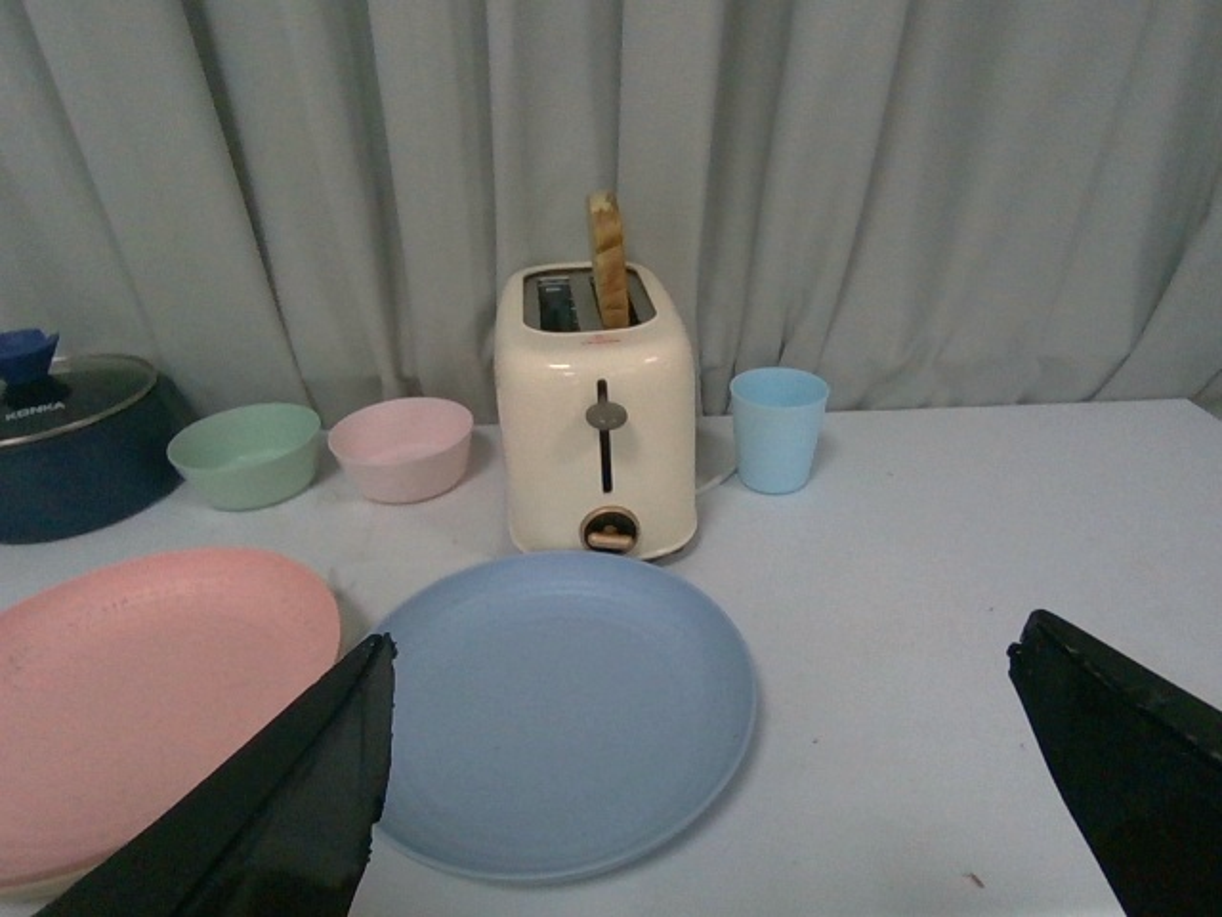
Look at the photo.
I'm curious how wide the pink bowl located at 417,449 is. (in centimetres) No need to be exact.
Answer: about 11 centimetres
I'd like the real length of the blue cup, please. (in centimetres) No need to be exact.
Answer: about 11 centimetres
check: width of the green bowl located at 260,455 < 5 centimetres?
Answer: no
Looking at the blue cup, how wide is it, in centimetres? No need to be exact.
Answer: about 7 centimetres
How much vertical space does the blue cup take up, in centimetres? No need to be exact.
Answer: about 8 centimetres
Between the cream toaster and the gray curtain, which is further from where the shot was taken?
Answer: the gray curtain
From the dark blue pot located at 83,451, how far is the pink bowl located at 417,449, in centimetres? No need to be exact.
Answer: about 25 centimetres
